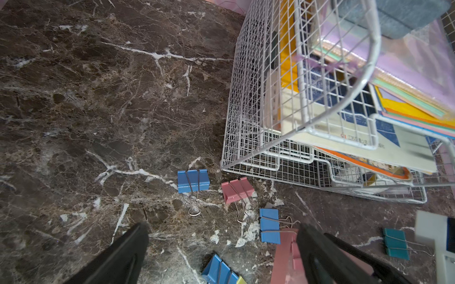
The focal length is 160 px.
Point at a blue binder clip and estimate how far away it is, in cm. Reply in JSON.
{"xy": [217, 273], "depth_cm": 23.2}
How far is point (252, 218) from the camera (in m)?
0.28
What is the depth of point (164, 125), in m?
0.29
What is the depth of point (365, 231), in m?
0.34
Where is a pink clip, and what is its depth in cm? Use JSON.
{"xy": [237, 185], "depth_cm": 28.1}
